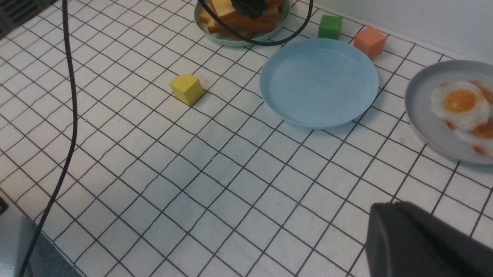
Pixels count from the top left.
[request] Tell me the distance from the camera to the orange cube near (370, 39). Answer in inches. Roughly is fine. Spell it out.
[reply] Twenty-three inches.
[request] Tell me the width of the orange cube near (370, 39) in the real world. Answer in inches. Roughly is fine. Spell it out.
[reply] Two inches.
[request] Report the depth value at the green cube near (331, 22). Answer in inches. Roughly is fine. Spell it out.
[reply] Twenty-four inches.
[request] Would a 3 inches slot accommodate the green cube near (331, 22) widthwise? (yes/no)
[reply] Yes.
